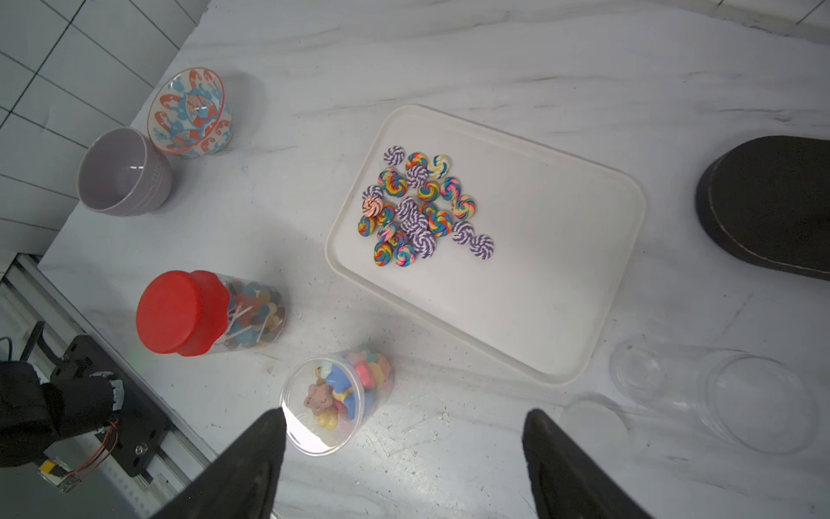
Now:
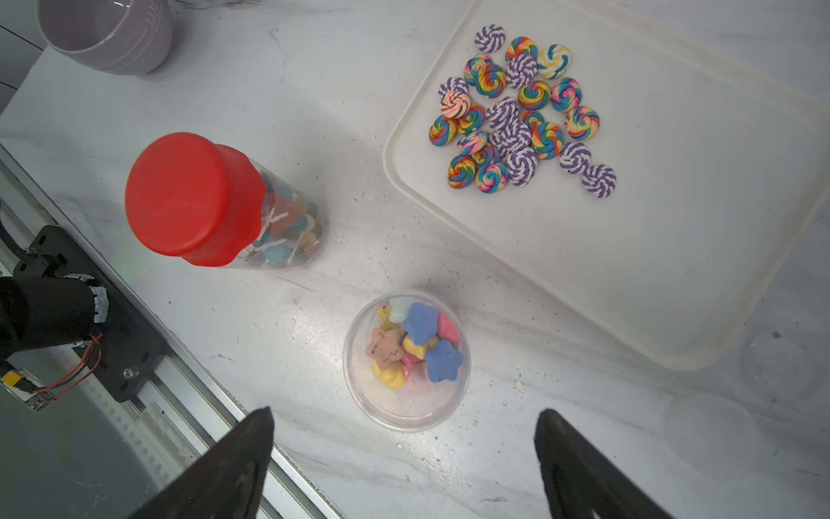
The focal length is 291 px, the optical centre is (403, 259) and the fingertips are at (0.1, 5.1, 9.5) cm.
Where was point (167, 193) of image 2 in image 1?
[162, 312]
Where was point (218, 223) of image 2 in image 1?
[195, 328]
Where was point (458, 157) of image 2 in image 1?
[378, 243]
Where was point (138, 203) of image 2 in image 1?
[144, 321]
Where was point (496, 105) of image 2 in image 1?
[401, 203]
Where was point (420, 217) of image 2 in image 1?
[358, 291]
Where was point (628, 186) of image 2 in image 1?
[503, 248]
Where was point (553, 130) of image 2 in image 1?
[442, 216]
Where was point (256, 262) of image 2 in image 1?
[231, 346]
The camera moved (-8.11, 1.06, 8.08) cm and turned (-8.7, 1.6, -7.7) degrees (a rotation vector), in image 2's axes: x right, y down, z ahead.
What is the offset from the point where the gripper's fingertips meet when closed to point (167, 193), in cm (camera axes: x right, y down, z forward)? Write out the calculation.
Same point in image 1: (162, 312)
Lens distortion: small, but non-square pixels can throw off triangulation
Depth by eye: about 16.0 cm
Right of the camera: about -13.0 cm
Down from the camera: about -3.4 cm
From the fingertips = (right, down, depth) - fingertips = (-13.0, -3.4, 16.0) - (0.1, 5.1, 9.5) = (-13.1, -8.5, 6.5) cm
Between the fingers? no
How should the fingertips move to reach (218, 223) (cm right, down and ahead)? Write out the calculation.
Same point in image 1: (195, 328)
Lens distortion: small
With the camera's turn undone = (195, 328) rotated by (8.7, -1.6, 7.7) degrees = (182, 255)
Disparity in x = 182 - 218 = -36 px
Pixels from centre = 182 - 403 = -221 px
Depth = (focal length * move right - pixels from centre * move ahead) / disparity = (291 * (-8.11) - (-221) * 8.08) / (-36) = (-2360.01 - (-1785.68)) / (-36) = -574.33 / (-36) = 16.0 cm
Right of the camera: about -10.2 cm
Down from the camera: about -1.8 cm
From the fingertips = (right, down, depth) - fingertips = (-10.2, -1.8, 16.0) - (0.1, 5.1, 9.5) = (-10.3, -6.9, 6.5) cm
Between the fingers? no
